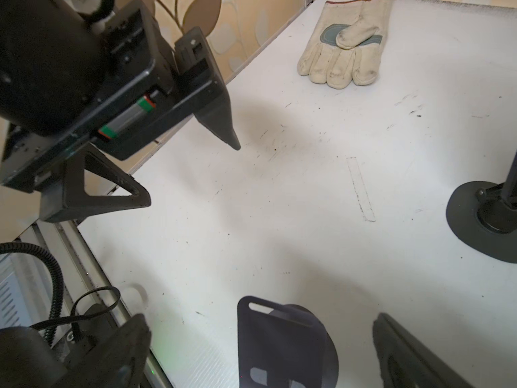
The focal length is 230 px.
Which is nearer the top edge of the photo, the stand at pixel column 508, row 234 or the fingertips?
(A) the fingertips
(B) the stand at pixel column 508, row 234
(B)

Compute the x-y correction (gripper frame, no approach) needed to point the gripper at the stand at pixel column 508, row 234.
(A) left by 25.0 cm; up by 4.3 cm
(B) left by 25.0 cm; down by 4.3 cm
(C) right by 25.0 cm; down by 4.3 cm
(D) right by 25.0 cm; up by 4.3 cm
(C)

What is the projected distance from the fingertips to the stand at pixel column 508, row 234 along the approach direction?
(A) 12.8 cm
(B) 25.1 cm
(A)

